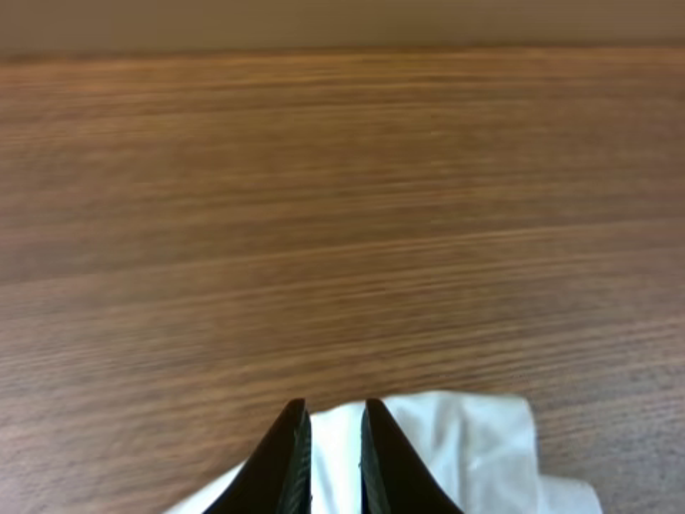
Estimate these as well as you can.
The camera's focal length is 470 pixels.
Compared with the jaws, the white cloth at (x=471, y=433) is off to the right.
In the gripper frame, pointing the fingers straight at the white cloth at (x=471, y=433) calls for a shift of 1.8 in to the right and 1.9 in down.
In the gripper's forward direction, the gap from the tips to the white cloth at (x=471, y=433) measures 1.7 in.
